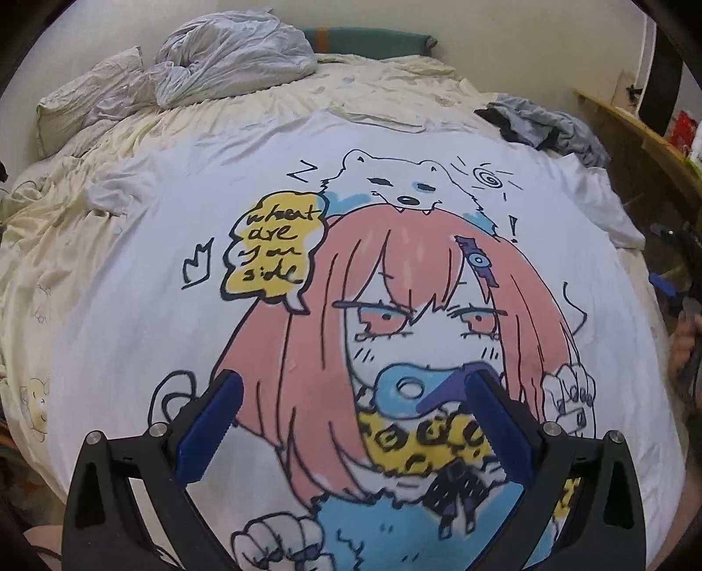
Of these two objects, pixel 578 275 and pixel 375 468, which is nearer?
pixel 375 468

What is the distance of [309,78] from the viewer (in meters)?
0.698

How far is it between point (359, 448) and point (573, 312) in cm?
22.4

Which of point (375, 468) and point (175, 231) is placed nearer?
point (375, 468)

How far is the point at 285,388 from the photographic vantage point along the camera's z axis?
0.494ft

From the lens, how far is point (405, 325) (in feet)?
0.587

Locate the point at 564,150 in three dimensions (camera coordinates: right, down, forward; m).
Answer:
(0.465, -0.309, 0.392)

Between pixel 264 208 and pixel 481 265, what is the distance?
0.209 m

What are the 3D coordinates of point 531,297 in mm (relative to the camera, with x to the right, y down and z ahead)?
(157, 5, 199)

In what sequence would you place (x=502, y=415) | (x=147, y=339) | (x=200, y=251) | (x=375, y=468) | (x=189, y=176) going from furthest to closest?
(x=189, y=176) → (x=200, y=251) → (x=147, y=339) → (x=375, y=468) → (x=502, y=415)

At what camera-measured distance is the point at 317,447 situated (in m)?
0.131

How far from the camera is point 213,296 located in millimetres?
185

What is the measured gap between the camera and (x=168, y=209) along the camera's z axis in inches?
9.90

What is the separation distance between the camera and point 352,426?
0.457ft

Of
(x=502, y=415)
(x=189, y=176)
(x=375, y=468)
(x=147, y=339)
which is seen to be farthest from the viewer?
(x=189, y=176)

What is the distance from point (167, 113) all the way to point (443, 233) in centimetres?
87.3

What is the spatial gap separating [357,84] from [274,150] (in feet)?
1.721

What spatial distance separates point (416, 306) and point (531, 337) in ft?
0.325

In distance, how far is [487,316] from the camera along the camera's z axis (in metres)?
0.186

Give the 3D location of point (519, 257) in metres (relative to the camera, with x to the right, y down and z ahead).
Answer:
(0.165, -0.034, 0.227)

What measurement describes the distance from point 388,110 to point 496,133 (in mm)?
229

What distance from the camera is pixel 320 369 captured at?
0.521 ft

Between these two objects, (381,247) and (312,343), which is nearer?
(312,343)
